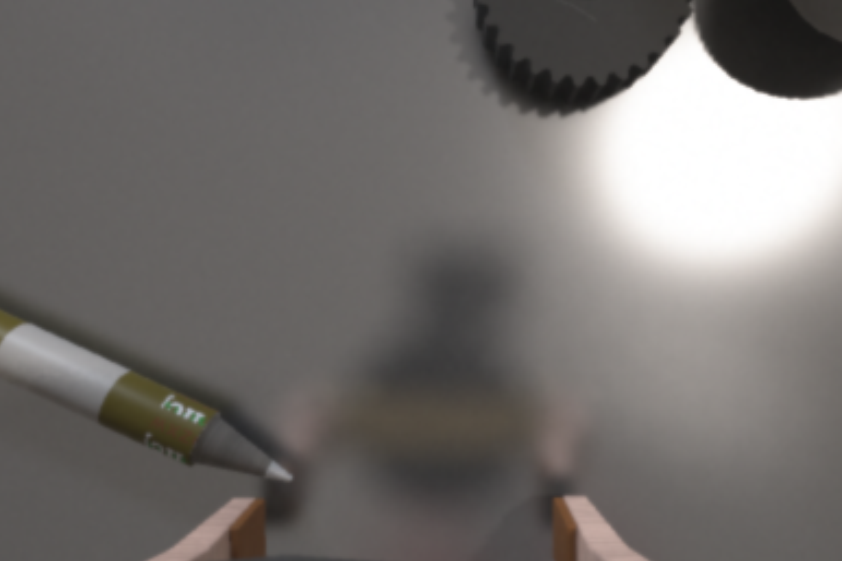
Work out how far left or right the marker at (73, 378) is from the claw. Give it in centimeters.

left 7.2

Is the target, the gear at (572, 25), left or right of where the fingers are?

right

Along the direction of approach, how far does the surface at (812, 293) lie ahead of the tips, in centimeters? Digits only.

0.9

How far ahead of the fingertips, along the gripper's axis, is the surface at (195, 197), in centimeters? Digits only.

1.1

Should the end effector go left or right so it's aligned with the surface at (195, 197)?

left

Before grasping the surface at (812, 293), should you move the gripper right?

Yes

